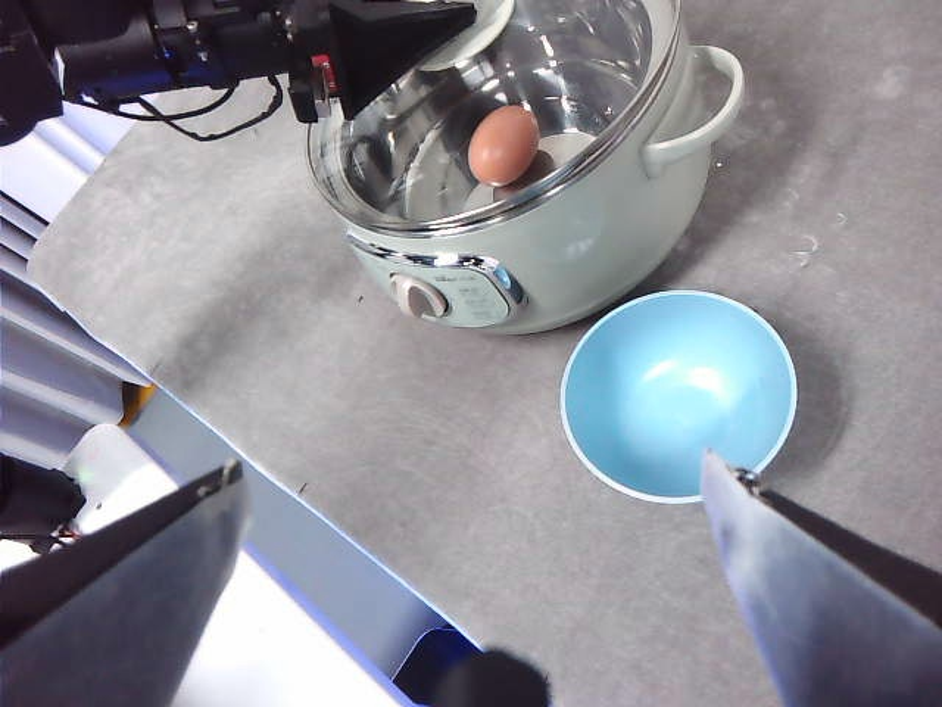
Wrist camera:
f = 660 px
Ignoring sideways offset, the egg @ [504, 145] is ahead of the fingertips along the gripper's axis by 34 centimetres.
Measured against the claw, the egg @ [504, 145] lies right.
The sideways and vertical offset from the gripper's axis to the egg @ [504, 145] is 1 centimetre right and 4 centimetres up.
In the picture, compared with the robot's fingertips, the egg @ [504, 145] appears higher.
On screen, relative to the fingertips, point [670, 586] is lower.
